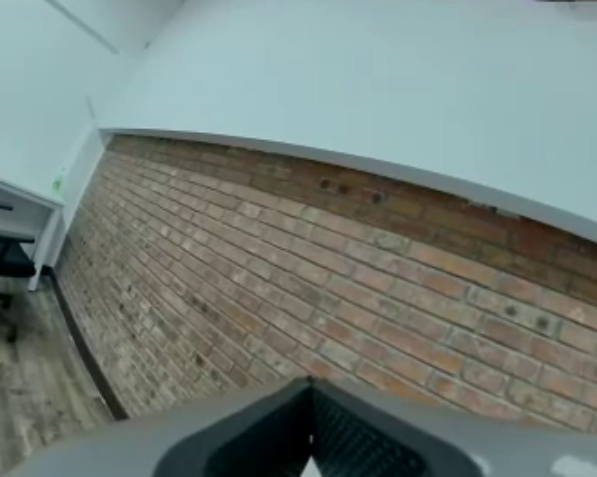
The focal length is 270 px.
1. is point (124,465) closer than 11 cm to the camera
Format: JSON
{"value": true}
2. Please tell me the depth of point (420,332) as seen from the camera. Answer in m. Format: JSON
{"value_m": 0.619}
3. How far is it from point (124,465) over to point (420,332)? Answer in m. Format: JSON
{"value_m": 0.691}
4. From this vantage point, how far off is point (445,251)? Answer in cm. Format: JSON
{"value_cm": 65.1}
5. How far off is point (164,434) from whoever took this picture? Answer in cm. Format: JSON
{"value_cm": 6.1}
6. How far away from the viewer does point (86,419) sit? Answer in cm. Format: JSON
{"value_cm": 93.2}
